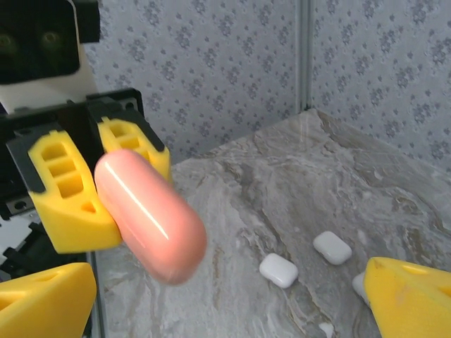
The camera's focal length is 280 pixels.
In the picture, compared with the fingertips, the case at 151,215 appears higher.
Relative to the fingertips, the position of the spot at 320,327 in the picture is lower.
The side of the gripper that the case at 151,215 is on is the left.
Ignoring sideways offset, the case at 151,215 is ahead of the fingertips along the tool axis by 0.5 in.
